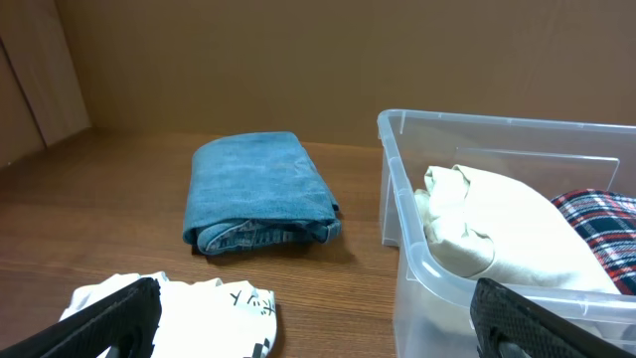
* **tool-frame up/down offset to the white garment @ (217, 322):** down by 13 cm
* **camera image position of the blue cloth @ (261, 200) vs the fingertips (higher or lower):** higher
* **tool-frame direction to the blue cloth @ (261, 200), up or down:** down
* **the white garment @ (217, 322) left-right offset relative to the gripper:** left by 8 cm
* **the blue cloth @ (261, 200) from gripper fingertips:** 27 cm
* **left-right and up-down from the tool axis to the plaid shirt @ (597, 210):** right by 29 cm and down by 10 cm
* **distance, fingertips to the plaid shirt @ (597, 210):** 38 cm
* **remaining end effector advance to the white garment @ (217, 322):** 10 cm
